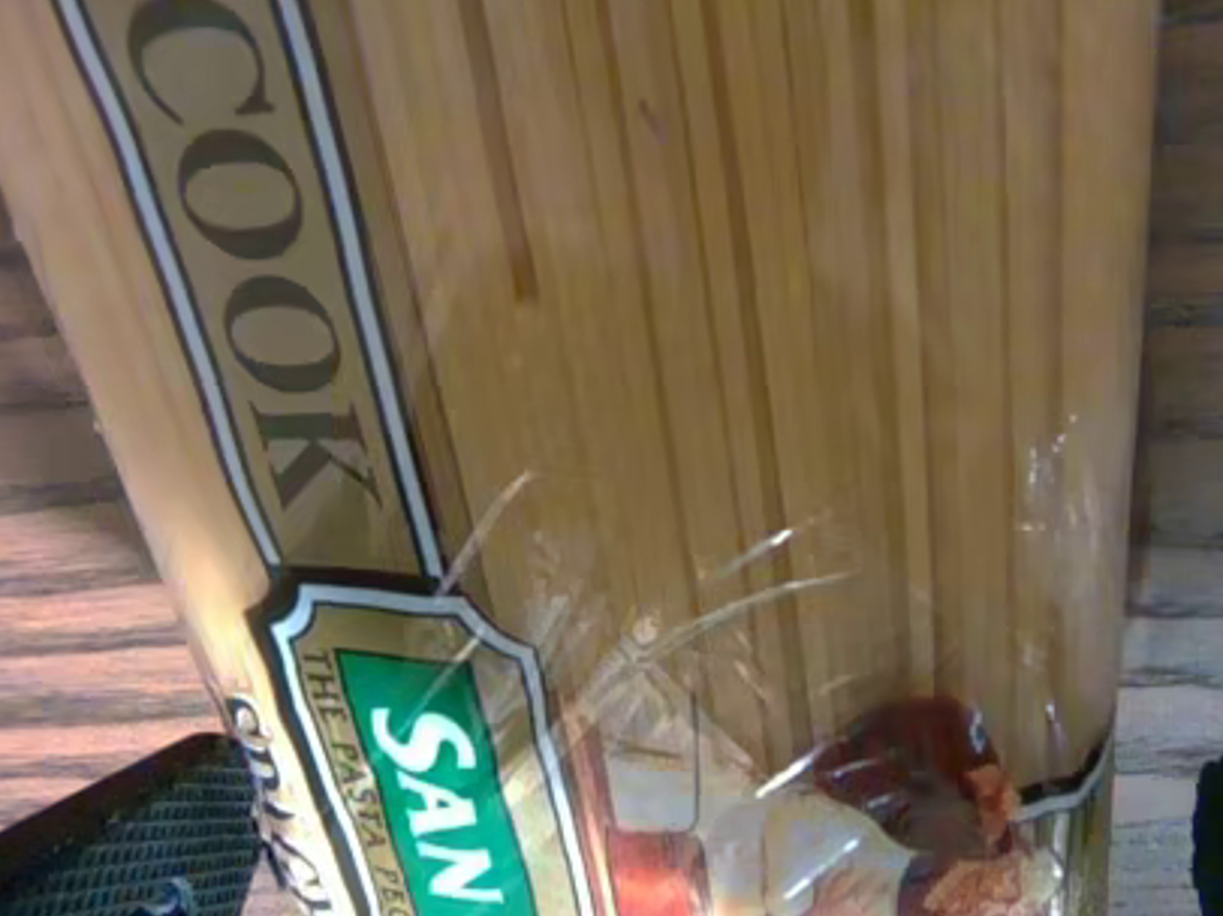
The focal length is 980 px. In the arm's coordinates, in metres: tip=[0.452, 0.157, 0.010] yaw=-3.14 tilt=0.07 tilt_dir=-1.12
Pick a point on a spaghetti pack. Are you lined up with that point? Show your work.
Spaghetti pack: pixel (718, 357)
Going straight down, the gripper lands at: (714, 794)
Gap right in the image ≈ 0.000 m
Gap up in the image ≈ 0.047 m
Image right, in the arm's axes = (cos(yaw), sin(yaw)) = (cos(-3.14), sin(-3.14)) = (-1.000, -0.002)
Image up, in the arm's axes = (-sin(yaw), cos(yaw)) = (0.002, -1.000)
Move = gap right × image right + gap up × image up = 0.000 × (-1.000, -0.002) + 0.047 × (0.002, -1.000) = (0.000, -0.047) m
New position = tip + move = (0.452, 0.157) + (0.000, -0.047) = (0.452, 0.110) m
Length of the move = √(0.000² + (-0.047)²) = 0.047 m
Lined up (within 0.02 m)? 0.047 ≥ 0.02, so no
